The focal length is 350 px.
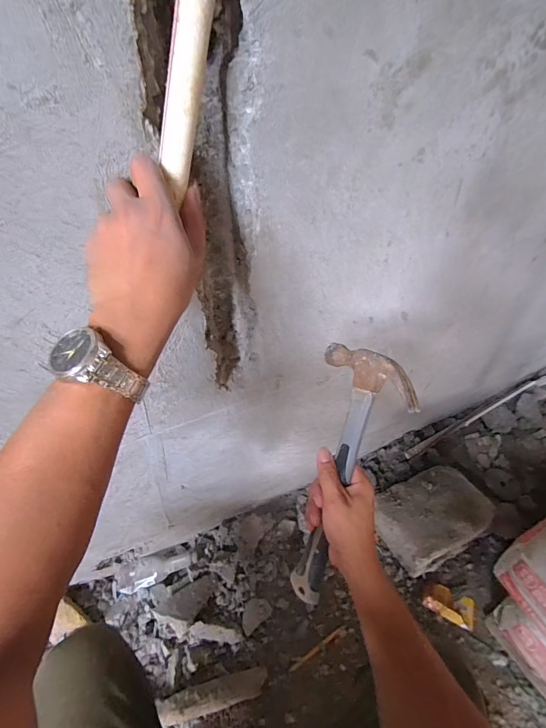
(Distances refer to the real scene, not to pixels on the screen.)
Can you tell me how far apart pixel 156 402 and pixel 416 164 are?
0.453 m

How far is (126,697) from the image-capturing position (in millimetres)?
442

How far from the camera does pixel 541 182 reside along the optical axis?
524mm

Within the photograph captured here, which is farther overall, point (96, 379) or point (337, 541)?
point (337, 541)

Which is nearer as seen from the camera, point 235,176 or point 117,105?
point 117,105

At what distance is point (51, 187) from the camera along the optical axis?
0.274 m

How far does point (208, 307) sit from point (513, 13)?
42.0 centimetres

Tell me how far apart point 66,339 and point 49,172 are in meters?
0.132

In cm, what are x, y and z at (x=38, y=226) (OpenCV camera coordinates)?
(-19.4, -11.4, 28.8)

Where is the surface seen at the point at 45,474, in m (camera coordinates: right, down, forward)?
(-0.143, 0.070, 0.220)

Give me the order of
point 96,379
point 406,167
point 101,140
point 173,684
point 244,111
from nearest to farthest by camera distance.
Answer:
point 96,379 < point 101,140 < point 244,111 < point 406,167 < point 173,684

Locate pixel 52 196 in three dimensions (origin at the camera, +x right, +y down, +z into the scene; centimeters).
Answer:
(-17.6, -13.4, 27.8)

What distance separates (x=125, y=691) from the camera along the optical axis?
0.446 m

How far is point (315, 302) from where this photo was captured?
19.56 inches

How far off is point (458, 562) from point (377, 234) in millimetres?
856

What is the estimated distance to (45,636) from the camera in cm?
21.4

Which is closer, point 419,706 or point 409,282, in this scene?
point 419,706

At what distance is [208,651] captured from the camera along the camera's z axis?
2.460 ft

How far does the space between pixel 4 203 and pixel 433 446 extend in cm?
116.0

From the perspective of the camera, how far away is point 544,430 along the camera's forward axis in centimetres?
116.8

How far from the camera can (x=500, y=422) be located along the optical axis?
1.193m

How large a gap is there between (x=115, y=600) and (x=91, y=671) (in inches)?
16.80

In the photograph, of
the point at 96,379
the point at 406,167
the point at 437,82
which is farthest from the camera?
the point at 406,167
